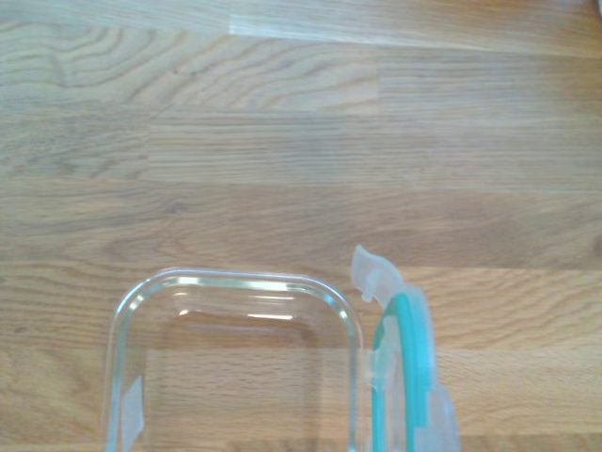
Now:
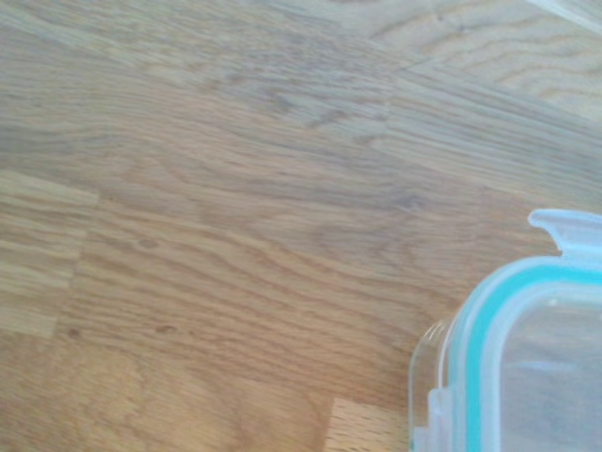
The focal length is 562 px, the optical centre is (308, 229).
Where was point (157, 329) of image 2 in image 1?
[15, 330]
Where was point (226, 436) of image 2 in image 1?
[71, 383]
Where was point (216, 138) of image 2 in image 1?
[28, 204]
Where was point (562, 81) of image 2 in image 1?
[284, 88]
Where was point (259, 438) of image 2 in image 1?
[93, 380]
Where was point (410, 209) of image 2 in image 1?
[175, 214]
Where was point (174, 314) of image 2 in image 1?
[23, 320]
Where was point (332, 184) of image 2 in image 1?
[115, 212]
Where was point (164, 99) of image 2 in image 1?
out of view
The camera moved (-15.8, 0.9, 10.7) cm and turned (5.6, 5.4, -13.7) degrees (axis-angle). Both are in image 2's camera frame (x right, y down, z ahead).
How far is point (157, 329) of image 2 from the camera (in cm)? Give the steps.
Match in image 1: (15, 330)
Lens distortion: small
Without the rotation = (15, 330) rotated by (-5.6, -5.4, 13.7) degrees = (-86, 310)
Parallax in x = -86 − 157 = -243 px
Pixels from centre = -86 − 308 = -394 px
Depth = (focal length × move right − pixels from centre × move ahead) ÷ parallax = (562 × (-15.8) − (-394) × 10.7) ÷ (-243) = (-8879.6 − (-4215.8)) ÷ (-243) = -4663.8 ÷ (-243) = 19.2 cm
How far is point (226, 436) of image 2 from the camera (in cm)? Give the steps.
Match in image 1: (71, 383)
Lens distortion: small
Without the rotation = (71, 383) rotated by (-5.6, -5.4, 13.7) degrees = (-41, 380)
Parallax in x = -41 − 226 = -267 px
Pixels from centre = -41 − 308 = -349 px
Depth = (focal length × move right − pixels from centre × move ahead) ÷ parallax = (562 × (-15.8) − (-349) × 10.7) ÷ (-267) = (-8879.6 − (-3734.3)) ÷ (-267) = -5145.3 ÷ (-267) = 19.3 cm
